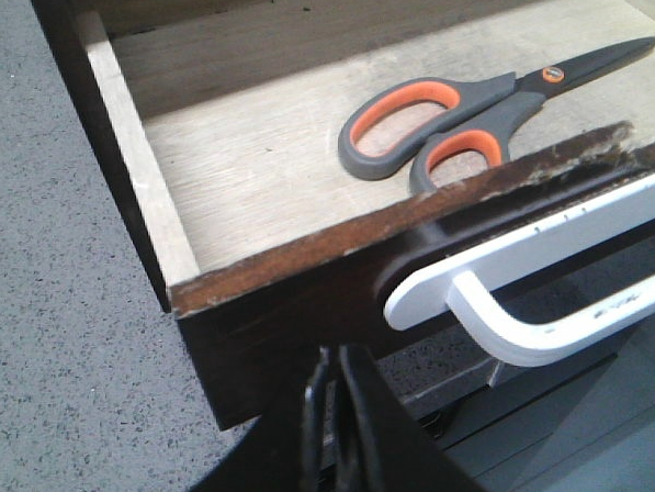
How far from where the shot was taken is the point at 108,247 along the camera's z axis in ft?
1.216

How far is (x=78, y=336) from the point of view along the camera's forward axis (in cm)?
32.8

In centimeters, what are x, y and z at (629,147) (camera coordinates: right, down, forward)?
(8.9, -2.9, 15.9)

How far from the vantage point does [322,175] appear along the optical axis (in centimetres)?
25.2

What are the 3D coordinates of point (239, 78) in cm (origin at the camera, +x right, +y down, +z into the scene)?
(-4.8, -9.1, 29.3)

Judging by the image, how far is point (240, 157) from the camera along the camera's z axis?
0.257 m

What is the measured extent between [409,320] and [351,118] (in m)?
0.130

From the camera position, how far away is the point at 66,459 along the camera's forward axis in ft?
0.931

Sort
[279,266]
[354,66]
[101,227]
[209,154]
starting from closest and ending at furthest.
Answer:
[279,266]
[209,154]
[354,66]
[101,227]

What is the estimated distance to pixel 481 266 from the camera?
159 mm

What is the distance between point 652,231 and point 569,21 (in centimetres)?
17.6

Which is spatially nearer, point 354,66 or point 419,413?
point 354,66

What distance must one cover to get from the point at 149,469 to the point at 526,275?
21.3 centimetres

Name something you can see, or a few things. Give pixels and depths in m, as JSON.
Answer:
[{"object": "open drawer", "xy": [277, 305], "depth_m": 0.133}, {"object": "scissors", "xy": [464, 114], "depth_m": 0.263}, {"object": "white handle", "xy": [522, 344], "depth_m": 0.147}]

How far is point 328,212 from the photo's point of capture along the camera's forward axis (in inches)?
9.43

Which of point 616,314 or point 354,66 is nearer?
point 616,314

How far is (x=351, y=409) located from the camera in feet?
0.288
